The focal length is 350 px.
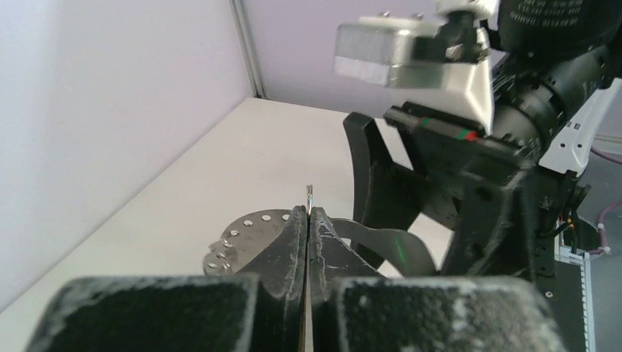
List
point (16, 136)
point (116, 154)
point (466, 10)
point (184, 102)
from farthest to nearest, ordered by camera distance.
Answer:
point (184, 102) → point (116, 154) → point (16, 136) → point (466, 10)

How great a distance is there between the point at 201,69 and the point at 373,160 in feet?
2.612

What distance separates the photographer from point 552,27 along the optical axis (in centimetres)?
16.3

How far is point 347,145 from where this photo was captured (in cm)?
83.0

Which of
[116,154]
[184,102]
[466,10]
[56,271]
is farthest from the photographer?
[184,102]

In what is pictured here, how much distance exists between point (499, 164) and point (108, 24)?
74.4 centimetres

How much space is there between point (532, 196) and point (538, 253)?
489 millimetres

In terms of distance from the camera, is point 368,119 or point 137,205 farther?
point 137,205

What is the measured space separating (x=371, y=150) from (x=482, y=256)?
81 millimetres

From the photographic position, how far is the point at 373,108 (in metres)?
0.948

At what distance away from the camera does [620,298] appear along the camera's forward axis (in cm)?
48.7

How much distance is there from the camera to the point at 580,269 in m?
0.523

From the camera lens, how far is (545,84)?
0.596 feet

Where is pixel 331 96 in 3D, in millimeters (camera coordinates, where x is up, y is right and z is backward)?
(228, 60, -987)

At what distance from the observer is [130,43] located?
69.9 cm

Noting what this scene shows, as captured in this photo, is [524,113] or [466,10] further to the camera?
[524,113]

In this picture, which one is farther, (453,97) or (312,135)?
(312,135)

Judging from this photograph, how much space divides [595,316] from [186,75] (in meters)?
0.908

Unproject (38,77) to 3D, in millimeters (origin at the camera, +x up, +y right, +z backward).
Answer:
(164, -456, -574)

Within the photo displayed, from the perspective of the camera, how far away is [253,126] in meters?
0.945

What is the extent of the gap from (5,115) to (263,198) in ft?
1.483

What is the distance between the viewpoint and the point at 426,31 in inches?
5.10

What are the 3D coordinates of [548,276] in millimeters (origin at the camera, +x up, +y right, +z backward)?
(-153, 360, -519)
